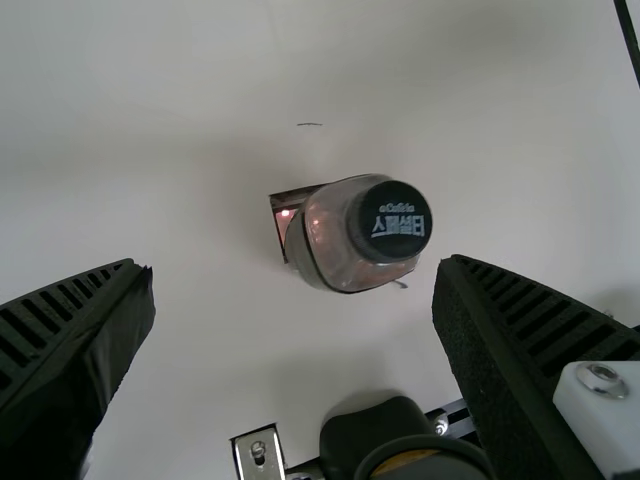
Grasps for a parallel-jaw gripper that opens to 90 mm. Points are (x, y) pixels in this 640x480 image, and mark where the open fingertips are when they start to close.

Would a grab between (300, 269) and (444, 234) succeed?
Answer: Yes

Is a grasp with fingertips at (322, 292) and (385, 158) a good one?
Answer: Yes

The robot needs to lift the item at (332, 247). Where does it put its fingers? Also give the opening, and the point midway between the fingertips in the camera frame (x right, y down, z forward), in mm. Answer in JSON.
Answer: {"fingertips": [[338, 163], [383, 297]], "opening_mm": 76, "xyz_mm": [22, -2, 211]}

